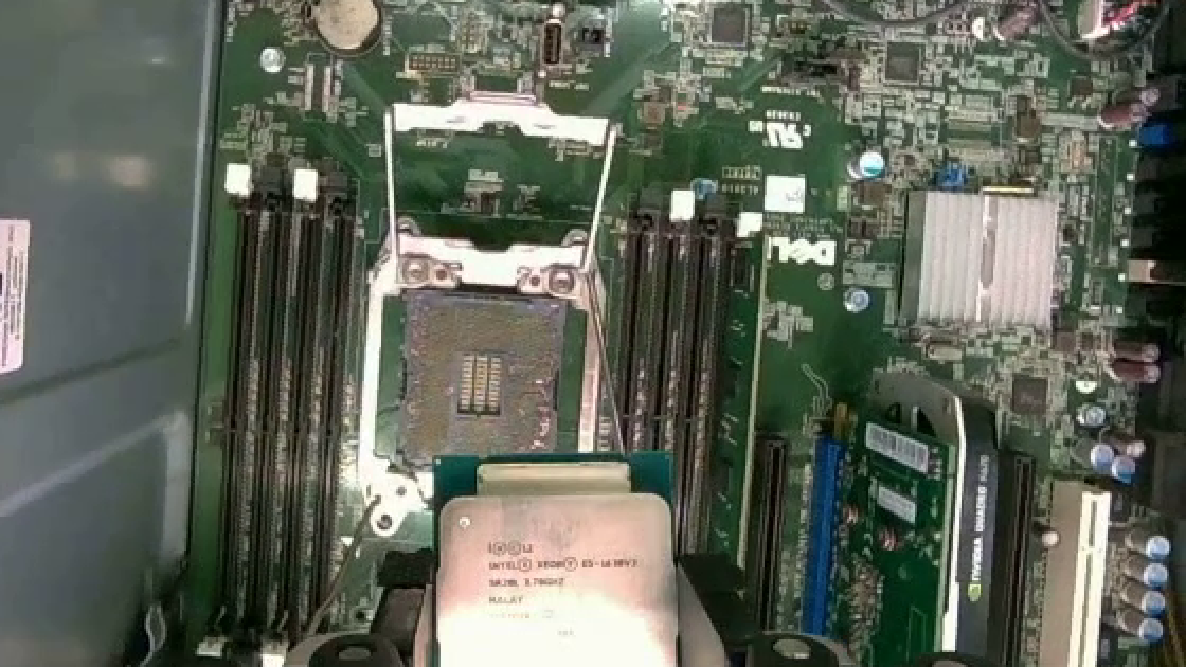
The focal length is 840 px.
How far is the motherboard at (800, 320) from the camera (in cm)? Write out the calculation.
Actual span: about 30.3 cm
Edge pixels: (208, 287), (1128, 339)
Span in pixels = sqrt((1128 - 208)^2 + (339 - 287)^2) = 921 px
Distance from the camera = focal length * actual span / span in pixels = 840 * 30.3 / 921 = 27.6 cm
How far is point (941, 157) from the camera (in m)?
0.28
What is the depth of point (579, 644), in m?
0.14
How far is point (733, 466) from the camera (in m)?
0.25
